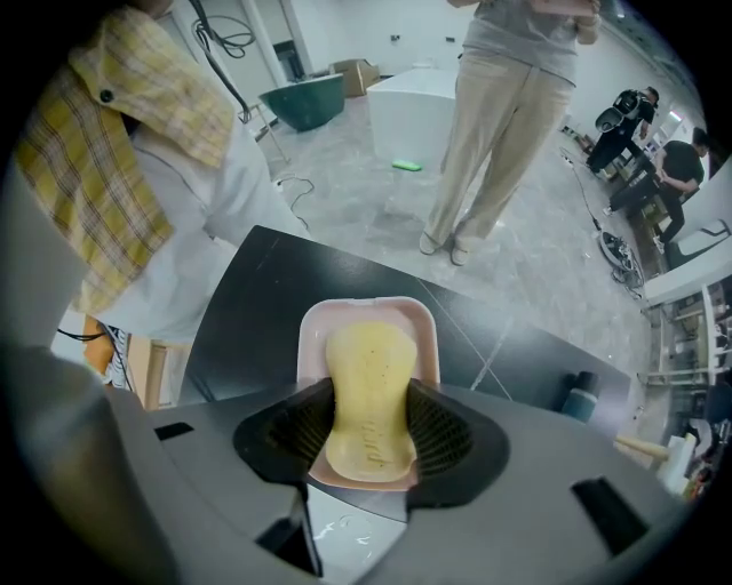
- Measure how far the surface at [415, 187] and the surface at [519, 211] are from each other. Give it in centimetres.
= 84.6
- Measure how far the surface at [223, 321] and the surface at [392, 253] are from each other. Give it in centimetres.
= 95.5
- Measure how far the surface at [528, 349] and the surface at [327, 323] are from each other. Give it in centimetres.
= 15.9
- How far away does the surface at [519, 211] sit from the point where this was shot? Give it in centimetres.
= 101.9
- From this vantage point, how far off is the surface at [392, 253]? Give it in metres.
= 1.012
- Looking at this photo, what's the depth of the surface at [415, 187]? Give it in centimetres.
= 112.9
